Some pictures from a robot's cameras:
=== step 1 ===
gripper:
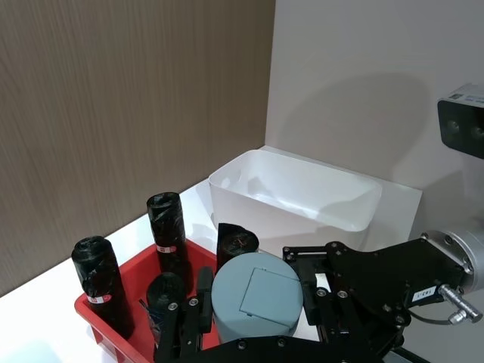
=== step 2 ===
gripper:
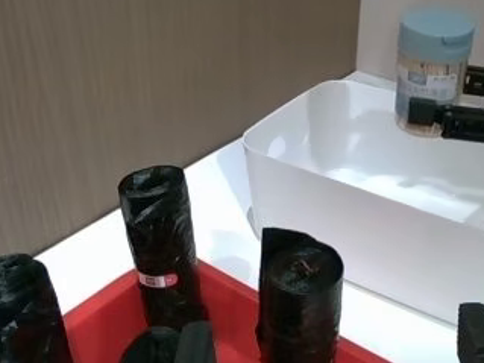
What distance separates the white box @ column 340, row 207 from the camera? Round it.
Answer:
The distance between the lens and the white box @ column 340, row 207 is 52 centimetres.
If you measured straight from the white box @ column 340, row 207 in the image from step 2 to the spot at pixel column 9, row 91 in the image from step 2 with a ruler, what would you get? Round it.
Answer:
In the real scene, the white box @ column 340, row 207 in the image from step 2 and the spot at pixel column 9, row 91 in the image from step 2 are separated by 30 centimetres, point to point.
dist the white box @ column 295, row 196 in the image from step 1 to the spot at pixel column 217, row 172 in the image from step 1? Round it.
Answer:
In the real scene, the white box @ column 295, row 196 in the image from step 1 and the spot at pixel column 217, row 172 in the image from step 1 are separated by 21 centimetres, point to point.
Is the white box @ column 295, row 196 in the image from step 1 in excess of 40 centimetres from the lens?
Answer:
yes
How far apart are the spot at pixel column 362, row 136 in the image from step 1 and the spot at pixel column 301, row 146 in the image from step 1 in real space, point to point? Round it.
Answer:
The segment joining the spot at pixel column 362, row 136 in the image from step 1 and the spot at pixel column 301, row 146 in the image from step 1 has a length of 19 centimetres.
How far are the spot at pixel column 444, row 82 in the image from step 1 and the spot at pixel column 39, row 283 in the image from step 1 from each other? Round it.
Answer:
Measured point to point, the spot at pixel column 444, row 82 in the image from step 1 and the spot at pixel column 39, row 283 in the image from step 1 are 90 centimetres apart.
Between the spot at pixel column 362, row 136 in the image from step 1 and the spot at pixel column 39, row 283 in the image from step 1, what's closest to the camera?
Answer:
Between the spot at pixel column 362, row 136 in the image from step 1 and the spot at pixel column 39, row 283 in the image from step 1, the one more in the foreground is the spot at pixel column 39, row 283 in the image from step 1.
